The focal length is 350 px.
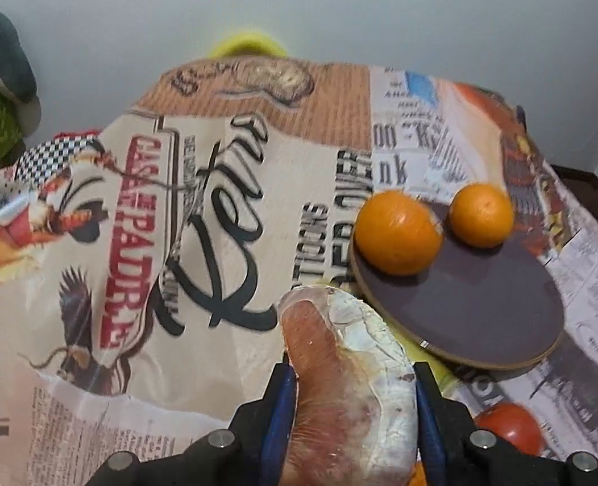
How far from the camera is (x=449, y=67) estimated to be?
3.994 ft

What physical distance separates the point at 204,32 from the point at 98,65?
427 millimetres

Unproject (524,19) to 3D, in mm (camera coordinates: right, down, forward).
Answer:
(878, -995, 1020)

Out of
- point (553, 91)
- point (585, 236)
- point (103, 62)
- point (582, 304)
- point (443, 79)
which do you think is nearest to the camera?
point (582, 304)

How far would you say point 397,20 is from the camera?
107.9cm

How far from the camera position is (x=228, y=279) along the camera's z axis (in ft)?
0.844

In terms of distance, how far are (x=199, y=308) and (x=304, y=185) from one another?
0.175m

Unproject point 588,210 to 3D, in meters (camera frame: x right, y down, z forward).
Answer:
(1.557, -0.237, 1.425)

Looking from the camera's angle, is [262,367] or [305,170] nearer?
[262,367]

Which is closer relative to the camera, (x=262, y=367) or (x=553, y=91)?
(x=262, y=367)

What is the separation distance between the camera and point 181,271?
0.244 m

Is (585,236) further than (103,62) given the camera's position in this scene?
No

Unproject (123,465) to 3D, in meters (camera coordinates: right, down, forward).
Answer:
(-0.044, 0.050, 0.063)

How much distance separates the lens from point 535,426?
5.55 inches

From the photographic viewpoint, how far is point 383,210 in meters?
0.242

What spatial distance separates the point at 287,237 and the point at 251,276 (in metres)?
0.053

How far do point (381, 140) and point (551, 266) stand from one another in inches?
10.25

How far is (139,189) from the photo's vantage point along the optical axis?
0.310m

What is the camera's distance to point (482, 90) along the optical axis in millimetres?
562

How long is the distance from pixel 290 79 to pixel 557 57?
148.4 centimetres

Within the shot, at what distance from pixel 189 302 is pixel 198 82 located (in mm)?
344

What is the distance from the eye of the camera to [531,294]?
10.10 inches

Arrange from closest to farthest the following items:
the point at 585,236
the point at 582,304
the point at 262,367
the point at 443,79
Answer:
the point at 262,367, the point at 582,304, the point at 585,236, the point at 443,79
